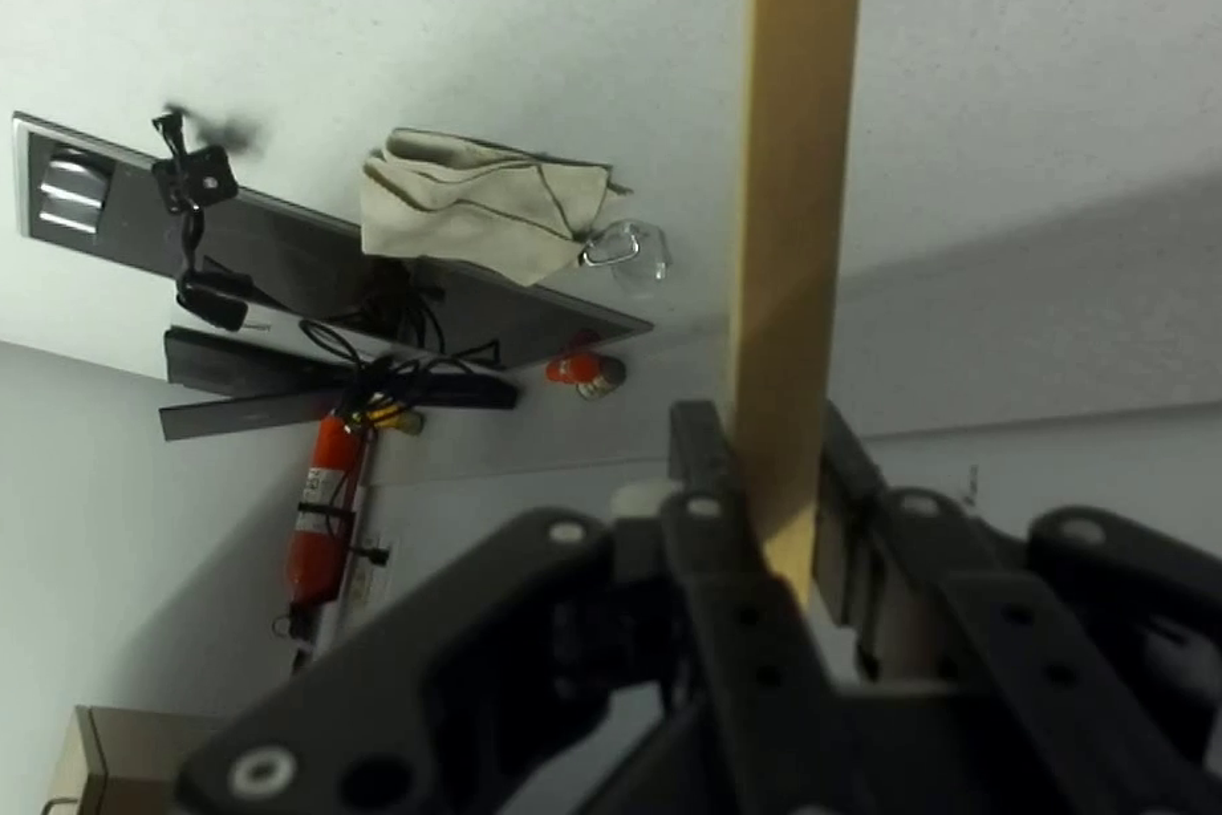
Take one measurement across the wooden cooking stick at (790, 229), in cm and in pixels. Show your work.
Actual size ≈ 1.4 cm
Opposite edges: (738, 225), (839, 233)
Apparent size = √((839 - 738)² + (233 - 225)²) = 101 px
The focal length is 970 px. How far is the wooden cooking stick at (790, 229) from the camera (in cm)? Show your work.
Depth = focal length · actual size / apparent size = 970 · 1.4 / 101 = 13.4 cm
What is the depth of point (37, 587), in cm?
154.8
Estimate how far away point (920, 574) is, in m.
0.11
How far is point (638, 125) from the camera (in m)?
0.51
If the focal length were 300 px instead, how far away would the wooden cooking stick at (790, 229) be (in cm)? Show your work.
Depth = focal length · actual size / apparent size = 300 · 1.4 / 101 = 4.2 cm
